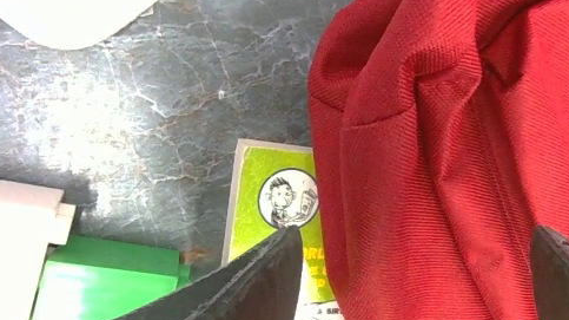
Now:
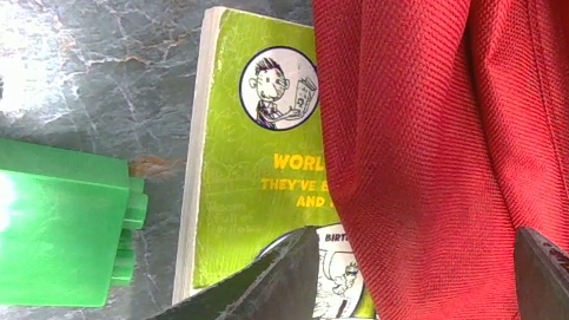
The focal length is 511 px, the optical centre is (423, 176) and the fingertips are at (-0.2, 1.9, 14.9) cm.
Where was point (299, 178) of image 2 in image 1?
[305, 265]
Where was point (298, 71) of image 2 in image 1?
[303, 185]
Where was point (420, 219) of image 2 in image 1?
[396, 299]
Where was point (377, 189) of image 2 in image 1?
[360, 276]
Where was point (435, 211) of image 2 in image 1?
[412, 291]
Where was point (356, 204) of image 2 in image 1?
[348, 285]
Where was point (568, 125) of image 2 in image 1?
[523, 220]
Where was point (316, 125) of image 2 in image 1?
[316, 225]
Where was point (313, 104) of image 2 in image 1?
[315, 209]
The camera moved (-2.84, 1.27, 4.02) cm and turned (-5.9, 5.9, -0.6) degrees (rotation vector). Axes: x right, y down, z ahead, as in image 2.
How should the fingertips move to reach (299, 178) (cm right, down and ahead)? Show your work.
Same point in image 1: (305, 265)
Lens distortion: small
Without the rotation = (305, 265) rotated by (5.9, -5.9, 0.6) degrees = (249, 212)
Parallax in x = 249 - 299 = -50 px
Pixels from centre = 249 - 423 = -174 px
Depth = (focal length × move right - pixels from centre × move ahead) / parallax = (511 × (-2.84) - (-174) × 4.02) / (-50) = (-1451.24 - (-699.48)) / (-50) = -751.76 / (-50) = 15.0 cm
Right of the camera = (x - centre x) × depth / focal length = (299 - 423) × 15.0 / 511 = -3.6 cm
Down from the camera = (y - centre y) × depth / focal length = (178 - 176) × 15.0 / 511 = 0.1 cm
Offset = (right, down, depth) - fingertips = (-3.6, 0.1, 15.0) - (-0.2, 1.9, 14.9) = (-3.4, -1.8, 0.1) cm
Is that point where the fingertips would close? maybe
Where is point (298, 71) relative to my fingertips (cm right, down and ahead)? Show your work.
Same point in image 1: (303, 185)
Lens distortion: small
Without the rotation = (303, 185) rotated by (5.9, -5.9, 0.6) degrees = (245, 130)
Parallax in y = 130 - 71 = 59 px
Pixels from centre = 130 - 176 = -46 px
Depth = (focal length × move down - pixels from centre × move ahead) / parallax = (511 × 1.27 - (-46) × 4.02) / 59 = (648.97 - (-184.92)) / 59 = 833.89 / 59 = 14.1 cm
Right of the camera = (x - centre x) × depth / focal length = (298 - 423) × 14.1 / 511 = -3.4 cm
Down from the camera = (y - centre y) × depth / focal length = (71 - 176) × 14.1 / 511 = -2.9 cm
Offset = (right, down, depth) - fingertips = (-3.4, -2.9, 14.1) - (-0.2, 1.9, 14.9) = (-3.2, -4.8, -0.8) cm
Is that point where the fingertips would close? no
